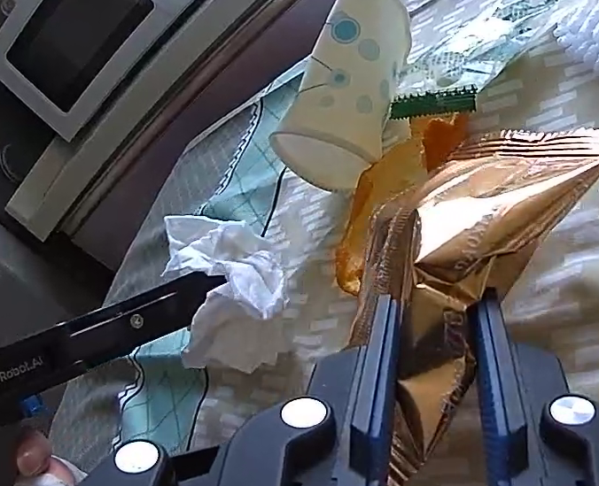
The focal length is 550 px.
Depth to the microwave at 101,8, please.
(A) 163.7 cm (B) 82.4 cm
B
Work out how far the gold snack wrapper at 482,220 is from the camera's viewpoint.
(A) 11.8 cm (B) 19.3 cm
A
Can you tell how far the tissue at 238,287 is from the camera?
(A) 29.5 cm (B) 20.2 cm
B
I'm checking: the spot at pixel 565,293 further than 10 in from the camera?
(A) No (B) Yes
A
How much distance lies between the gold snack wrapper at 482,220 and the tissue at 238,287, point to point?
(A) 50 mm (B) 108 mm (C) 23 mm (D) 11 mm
B
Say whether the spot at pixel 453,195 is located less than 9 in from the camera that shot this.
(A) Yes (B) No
A
